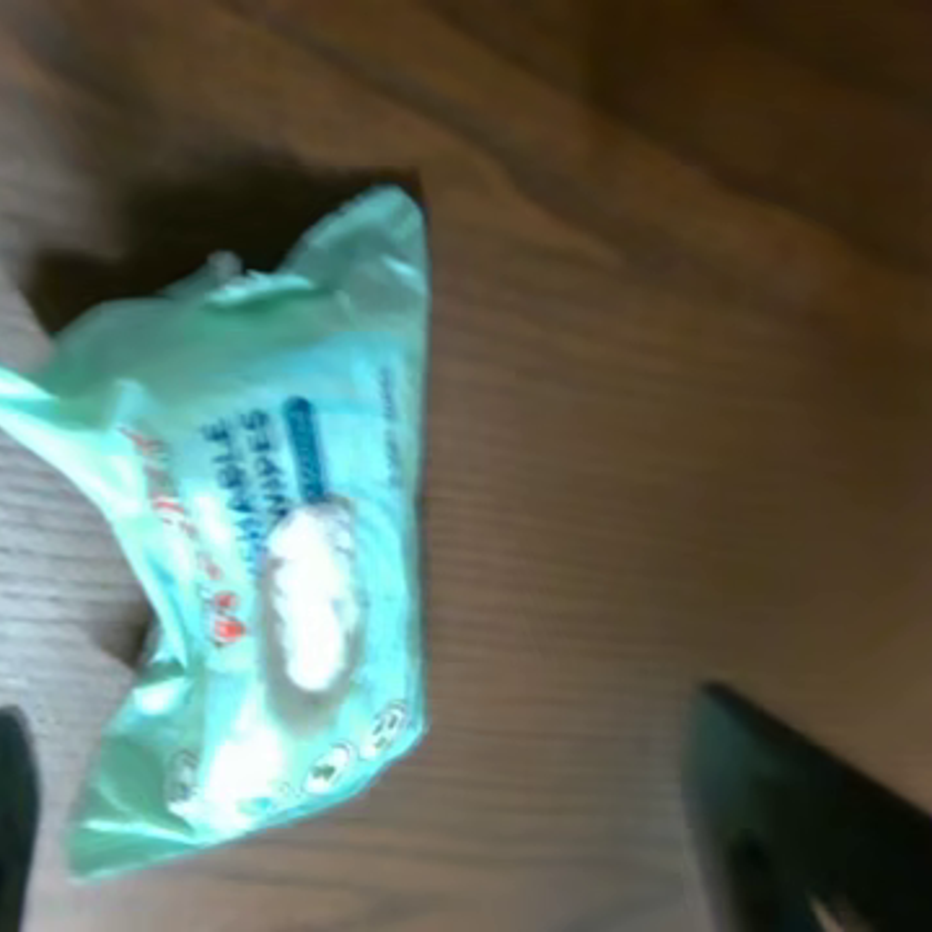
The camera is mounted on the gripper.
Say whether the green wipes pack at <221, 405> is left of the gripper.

yes

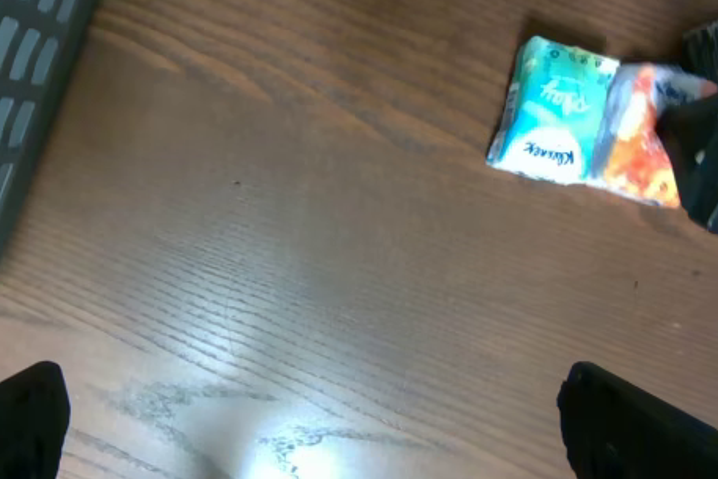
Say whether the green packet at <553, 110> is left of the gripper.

no

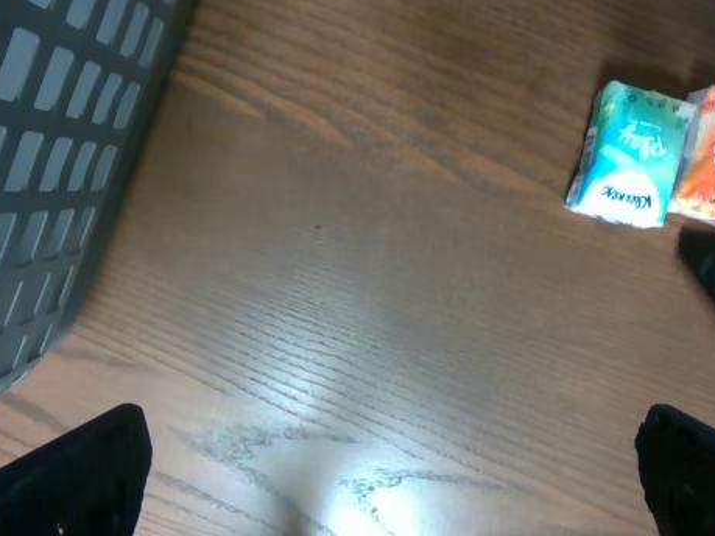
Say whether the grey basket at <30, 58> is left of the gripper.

yes

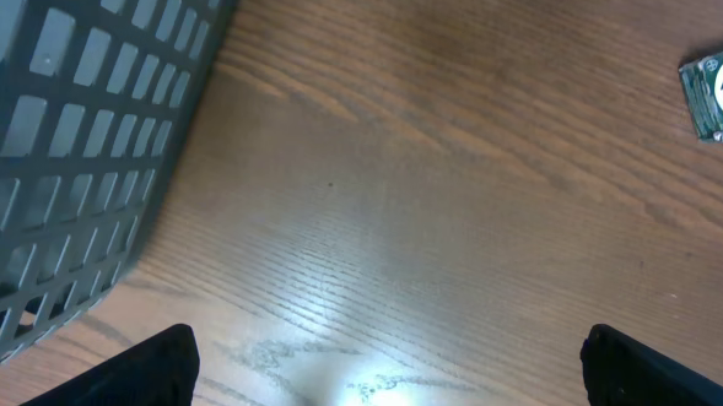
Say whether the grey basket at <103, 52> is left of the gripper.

yes

